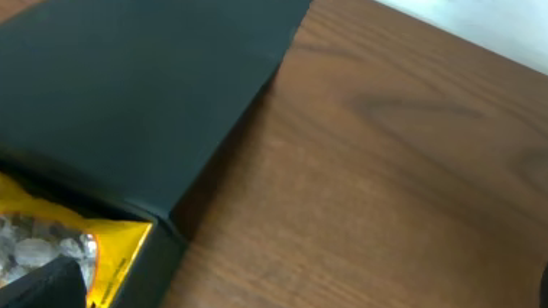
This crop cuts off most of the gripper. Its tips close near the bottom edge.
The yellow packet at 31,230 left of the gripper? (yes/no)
Yes
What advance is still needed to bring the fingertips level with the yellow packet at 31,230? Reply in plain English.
The fingertips would come level with the yellow packet at 31,230 after a forward move of 0.151 metres.
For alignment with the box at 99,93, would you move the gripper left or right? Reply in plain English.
To reach the box at 99,93, the hand has to go left.
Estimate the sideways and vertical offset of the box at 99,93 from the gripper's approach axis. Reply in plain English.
The sideways and vertical offset from the gripper's axis to the box at 99,93 is 0.143 metres left and 0.044 metres down.
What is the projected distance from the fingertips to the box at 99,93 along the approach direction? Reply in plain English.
Measured along the approach axis, the fingertips are short of the box at 99,93 by 0.227 metres.
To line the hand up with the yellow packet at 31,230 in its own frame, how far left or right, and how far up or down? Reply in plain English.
In the end effector's frame, pointing the fingers straight at the yellow packet at 31,230 calls for a shift of 0.163 metres left and 0.102 metres down.
